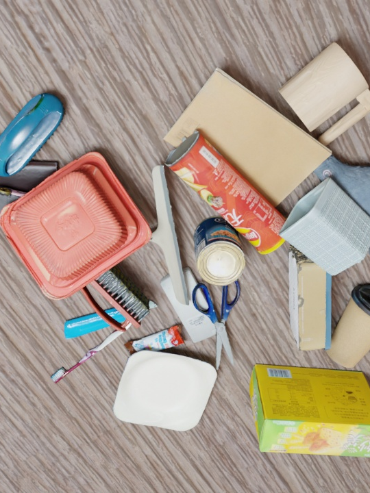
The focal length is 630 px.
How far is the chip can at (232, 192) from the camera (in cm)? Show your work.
Edge pixels: (179, 144), (280, 246)
Real span across the line of sight ≈ 21.9 cm
Span in pixels = √((280 − 179)² + (246 − 144)²) = 144 px
Depth = focal length × real span / span in pixels = 630 × 21.9 / 144 = 95.8 cm
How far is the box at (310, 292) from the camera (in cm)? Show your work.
Edge pixels: (301, 253), (301, 350)
Real span across the line of sight ≈ 16.1 cm
Span in pixels = 350 − 253 = 97 px
Depth = focal length × real span / span in pixels = 630 × 16.1 / 97 = 104.6 cm
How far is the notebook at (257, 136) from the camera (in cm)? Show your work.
Edge pixels: (191, 100), (302, 182)
Real span across the line of sight ≈ 20.7 cm
Span in pixels = √((302 − 191)² + (182 − 100)²) = 138 px
Depth = focal length × real span / span in pixels = 630 × 20.7 / 138 = 94.5 cm
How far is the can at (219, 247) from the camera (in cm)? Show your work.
Edge pixels: (218, 216), (218, 285)
Real span across the line of sight ≈ 10.8 cm
Span in pixels = 285 − 216 = 69 px
Depth = focal length × real span / span in pixels = 630 × 10.8 / 69 = 98.6 cm
